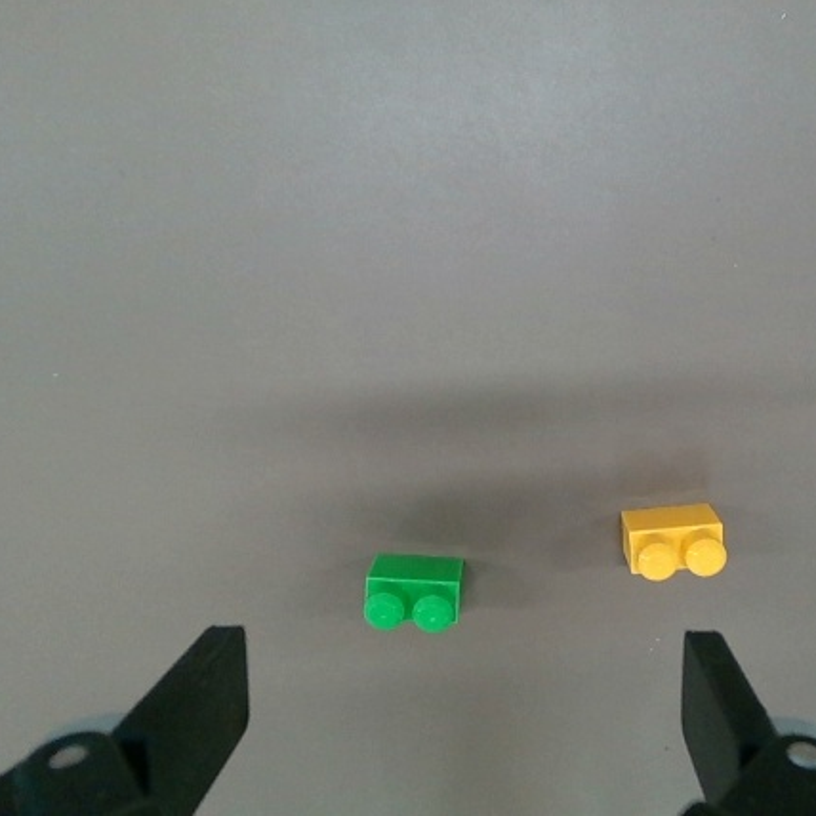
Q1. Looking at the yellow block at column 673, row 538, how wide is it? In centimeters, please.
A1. 6.8 centimeters wide.

